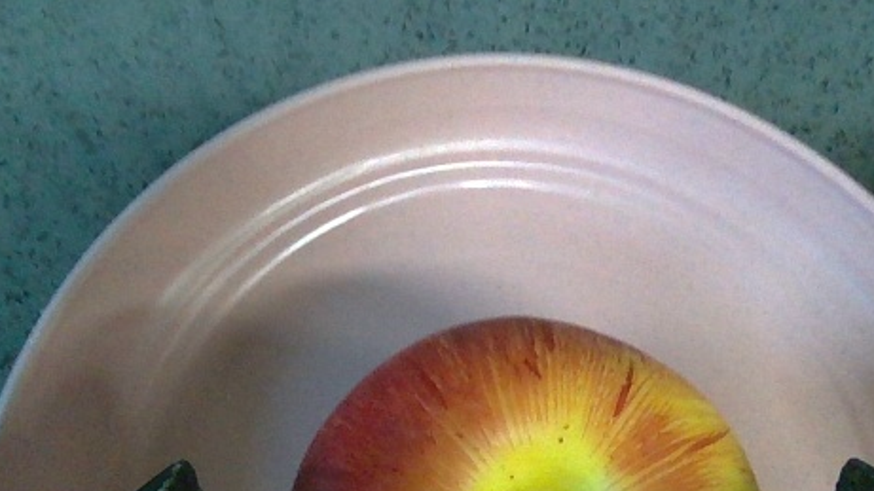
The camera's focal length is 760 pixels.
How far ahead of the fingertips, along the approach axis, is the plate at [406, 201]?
92 mm.
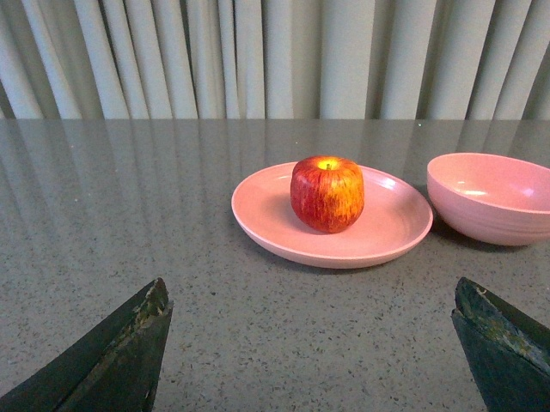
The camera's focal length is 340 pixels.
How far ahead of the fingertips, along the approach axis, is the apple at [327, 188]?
191 mm.
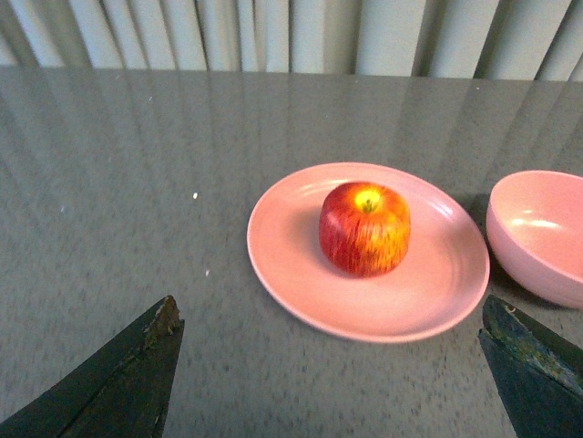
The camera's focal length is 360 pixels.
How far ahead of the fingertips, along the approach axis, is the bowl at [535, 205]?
220 mm.
